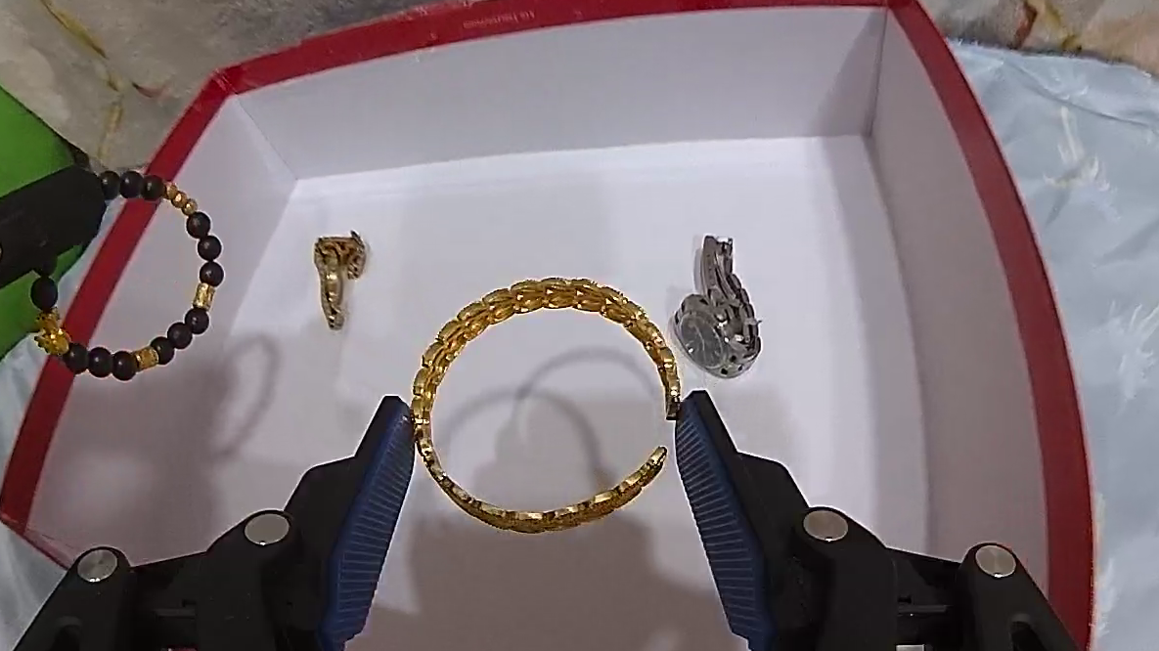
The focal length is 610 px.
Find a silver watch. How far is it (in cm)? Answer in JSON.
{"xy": [714, 317], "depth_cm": 21.0}
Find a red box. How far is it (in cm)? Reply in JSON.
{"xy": [1061, 385], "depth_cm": 9.3}
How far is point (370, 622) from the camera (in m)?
0.183
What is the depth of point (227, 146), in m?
0.283
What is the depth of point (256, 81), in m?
0.275
